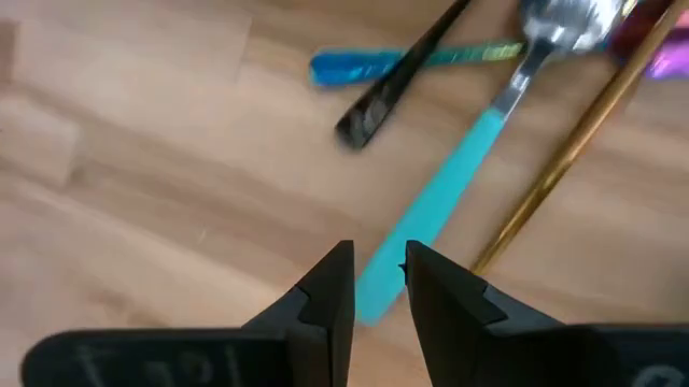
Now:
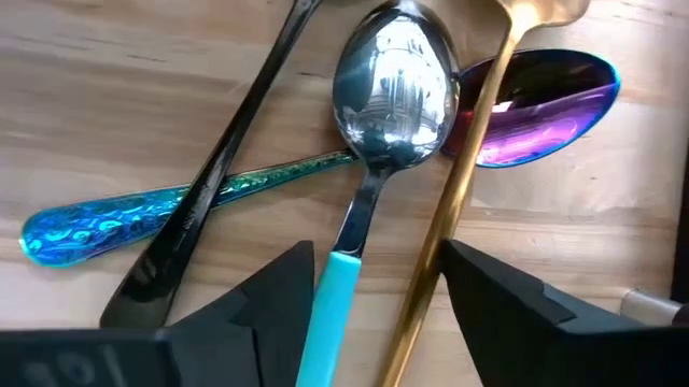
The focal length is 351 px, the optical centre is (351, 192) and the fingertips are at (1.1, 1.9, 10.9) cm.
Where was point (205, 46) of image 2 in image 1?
out of view
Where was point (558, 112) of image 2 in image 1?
out of view
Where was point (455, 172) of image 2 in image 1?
[619, 75]
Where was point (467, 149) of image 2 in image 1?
[638, 55]
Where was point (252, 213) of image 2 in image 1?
[444, 78]
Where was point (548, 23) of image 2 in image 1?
out of view
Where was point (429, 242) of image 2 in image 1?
[577, 130]
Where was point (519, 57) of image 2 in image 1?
out of view
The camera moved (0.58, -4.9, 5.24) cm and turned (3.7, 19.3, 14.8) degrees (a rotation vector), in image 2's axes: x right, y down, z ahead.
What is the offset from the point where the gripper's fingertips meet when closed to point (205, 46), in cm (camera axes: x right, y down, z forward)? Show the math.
Same point in image 1: out of view, so can't triangulate
Depth by eye ≈ 10.4 cm
Right of the camera = (x − centre x) × depth / focal length = (205 − 351) × 10.4 / 351 = -4.3 cm
Down from the camera = (y − centre y) × depth / focal length = (46 − 192) × 10.4 / 351 = -4.3 cm
From the fingertips = (right, down, depth) − fingertips = (-4.3, -4.3, 10.4) − (1.1, 1.9, 10.9) = (-5.4, -6.2, -0.5) cm
If I closed now, would that point be between the fingertips? no
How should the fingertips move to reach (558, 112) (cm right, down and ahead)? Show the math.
Same point in image 1: out of view, so can't triangulate
Depth by eye ≈ 10.1 cm
Right of the camera = (x − centre x) × depth / focal length = (558 − 351) × 10.1 / 351 = 6.0 cm
Down from the camera = (y − centre y) × depth / focal length = (112 − 192) × 10.1 / 351 = -2.3 cm
From the fingertips = (right, down, depth) − fingertips = (6.0, -2.3, 10.1) − (1.1, 1.9, 10.9) = (4.9, -4.2, -0.8) cm
If I closed now, would that point be between the fingertips? no
